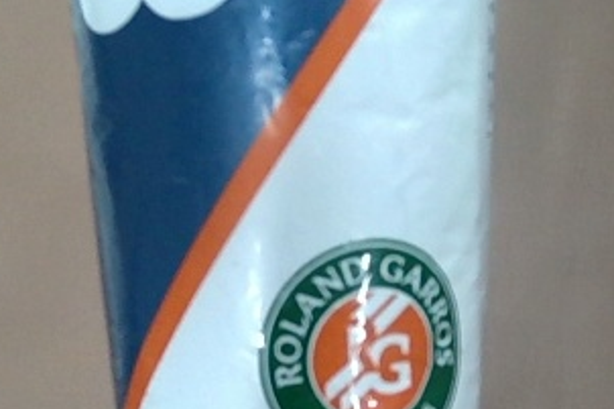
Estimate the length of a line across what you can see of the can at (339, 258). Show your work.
Physical span ~ 5.5 cm
Edges: (100, 258), (482, 258)
Span in pixels = 482 - 100 = 382 px
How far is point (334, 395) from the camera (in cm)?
10.7
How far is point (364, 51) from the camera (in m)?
0.10
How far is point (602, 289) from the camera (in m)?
0.36
